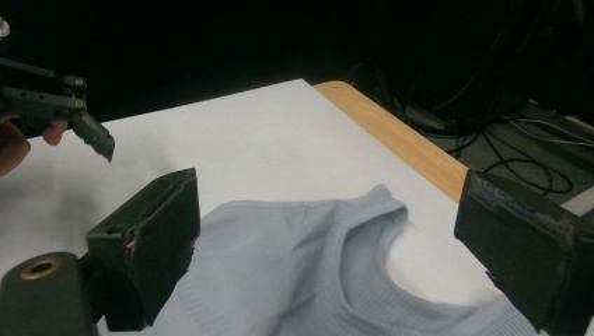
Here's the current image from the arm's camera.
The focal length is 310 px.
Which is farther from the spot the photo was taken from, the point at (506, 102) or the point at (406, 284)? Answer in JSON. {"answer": "point at (506, 102)"}
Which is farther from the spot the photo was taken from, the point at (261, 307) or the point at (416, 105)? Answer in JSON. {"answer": "point at (416, 105)"}
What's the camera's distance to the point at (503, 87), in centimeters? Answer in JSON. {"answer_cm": 140}
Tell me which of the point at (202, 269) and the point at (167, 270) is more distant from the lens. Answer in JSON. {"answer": "point at (202, 269)"}
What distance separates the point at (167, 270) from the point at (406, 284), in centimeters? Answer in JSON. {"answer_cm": 27}
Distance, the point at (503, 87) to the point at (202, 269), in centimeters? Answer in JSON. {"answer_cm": 161}
